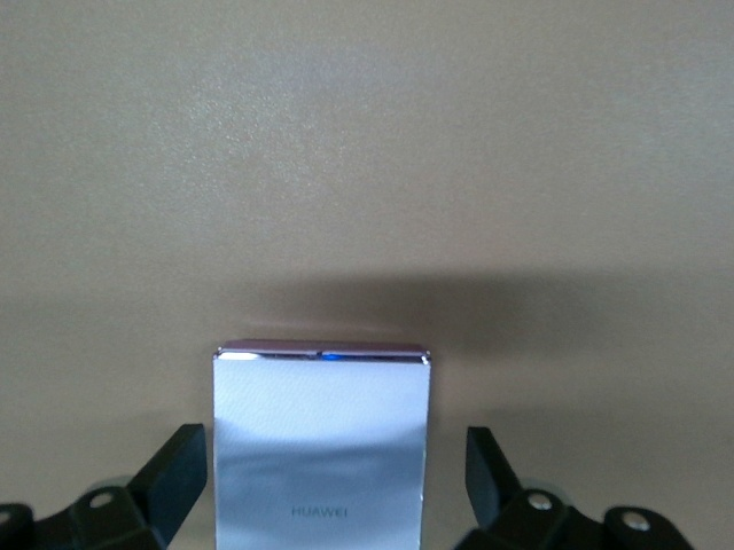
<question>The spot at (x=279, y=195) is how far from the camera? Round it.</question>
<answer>16 cm</answer>
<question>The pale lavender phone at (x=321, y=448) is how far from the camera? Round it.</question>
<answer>15 cm</answer>
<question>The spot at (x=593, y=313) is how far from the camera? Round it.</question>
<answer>16 cm</answer>
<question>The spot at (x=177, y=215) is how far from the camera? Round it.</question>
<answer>16 cm</answer>
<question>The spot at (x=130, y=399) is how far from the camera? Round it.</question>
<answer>17 cm</answer>
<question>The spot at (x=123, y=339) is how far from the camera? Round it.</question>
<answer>17 cm</answer>
